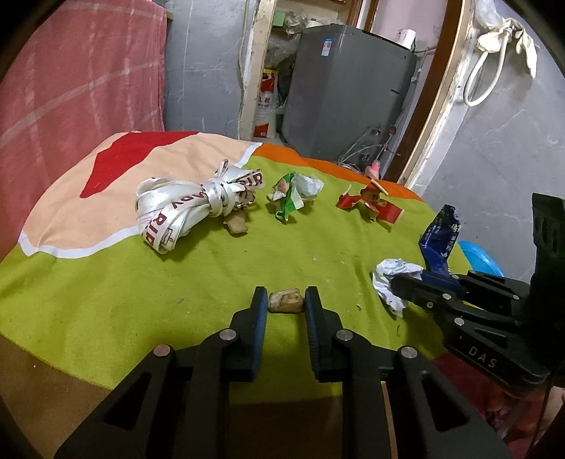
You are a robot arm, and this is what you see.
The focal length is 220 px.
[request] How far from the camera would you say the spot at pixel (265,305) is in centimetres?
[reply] about 10.2 centimeters
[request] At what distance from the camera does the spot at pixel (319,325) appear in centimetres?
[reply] about 8.5 centimeters
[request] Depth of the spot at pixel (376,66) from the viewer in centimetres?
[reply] about 71.7 centimeters
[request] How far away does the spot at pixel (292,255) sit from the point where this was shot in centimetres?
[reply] about 15.6 centimeters
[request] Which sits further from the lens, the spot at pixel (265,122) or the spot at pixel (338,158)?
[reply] the spot at pixel (265,122)
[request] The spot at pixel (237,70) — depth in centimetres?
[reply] about 41.8 centimeters
